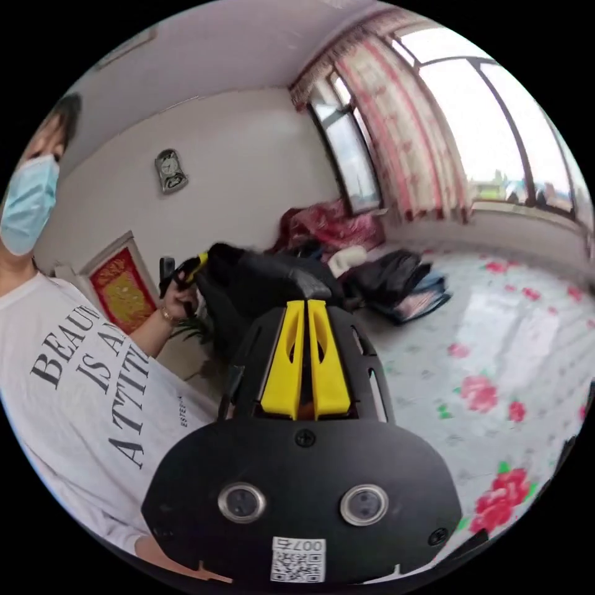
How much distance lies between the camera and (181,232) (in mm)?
1443

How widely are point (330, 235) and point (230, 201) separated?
3.510 ft

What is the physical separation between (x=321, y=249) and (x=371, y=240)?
3.167ft

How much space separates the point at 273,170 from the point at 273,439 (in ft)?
7.003

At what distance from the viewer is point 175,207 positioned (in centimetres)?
133.0

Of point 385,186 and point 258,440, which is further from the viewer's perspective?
point 385,186

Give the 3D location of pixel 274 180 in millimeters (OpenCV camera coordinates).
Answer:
(-275, -1337, 1592)

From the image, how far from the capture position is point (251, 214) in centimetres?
165.0

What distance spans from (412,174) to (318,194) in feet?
3.486

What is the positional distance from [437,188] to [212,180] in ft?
6.779

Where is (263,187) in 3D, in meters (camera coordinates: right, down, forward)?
(-0.388, -1.236, 1.585)

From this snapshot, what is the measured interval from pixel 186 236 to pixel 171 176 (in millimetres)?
663

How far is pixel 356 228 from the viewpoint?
5.264 ft

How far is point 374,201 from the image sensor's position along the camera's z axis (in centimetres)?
163.9

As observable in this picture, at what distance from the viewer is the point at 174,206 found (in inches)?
51.93

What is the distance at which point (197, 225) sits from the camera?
58.46 inches

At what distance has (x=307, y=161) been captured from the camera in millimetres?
1620

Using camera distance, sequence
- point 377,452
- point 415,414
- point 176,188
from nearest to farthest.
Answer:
point 377,452, point 415,414, point 176,188

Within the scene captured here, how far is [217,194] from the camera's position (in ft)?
4.756

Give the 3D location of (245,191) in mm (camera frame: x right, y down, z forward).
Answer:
(-560, -1166, 1542)

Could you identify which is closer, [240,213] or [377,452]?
[377,452]

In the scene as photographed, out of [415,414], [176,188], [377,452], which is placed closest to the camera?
[377,452]

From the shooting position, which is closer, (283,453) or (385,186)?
(283,453)
